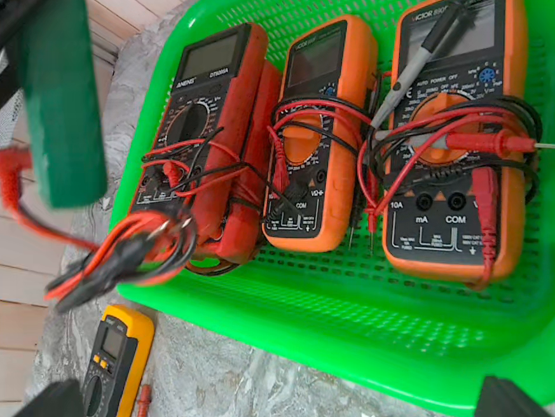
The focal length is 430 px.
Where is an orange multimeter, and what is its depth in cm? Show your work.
Position in the image: (330, 58)
Edges: (295, 250), (342, 16)
Size in the image = √((342 - 295)² + (250 - 16)²) = 239 px
Physical size ≈ 17.7 cm
Distance from the camera = focal length × physical size / size in the image = 430 × 17.7 / 239 = 31.8 cm
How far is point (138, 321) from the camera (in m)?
0.442
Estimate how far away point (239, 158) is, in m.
0.347
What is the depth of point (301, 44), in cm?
37.4
